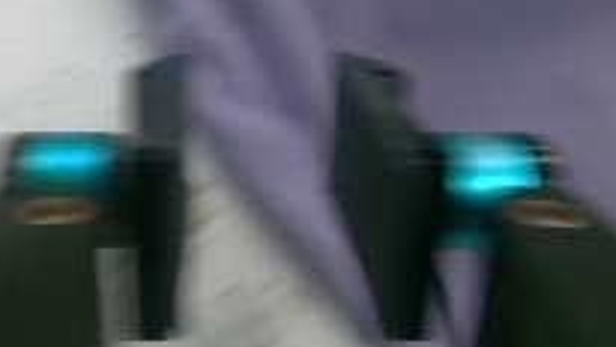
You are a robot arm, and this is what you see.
Q1. what is distance of the spot at pixel column 384, row 166 to the camera
A1. Its depth is about 8.4 cm.

Q2. what is distance of the spot at pixel column 300, row 157 to the camera
A2. Its depth is about 13.9 cm.

Q3. what is distance of the spot at pixel column 228, row 67 to the camera
A3. Its depth is about 14.6 cm.

Q4. what is distance of the spot at pixel column 228, row 198 to the camera
A4. Its depth is about 13.4 cm.

Q5. what is distance of the spot at pixel column 321, row 222 to the camera
A5. Its depth is about 13.3 cm.

Q6. what is distance of the spot at pixel column 587, row 139 to the camera
A6. Its depth is about 18.0 cm.

Q7. Distance of the spot at pixel column 524, row 169 from the lens?
A7. About 8.2 cm.

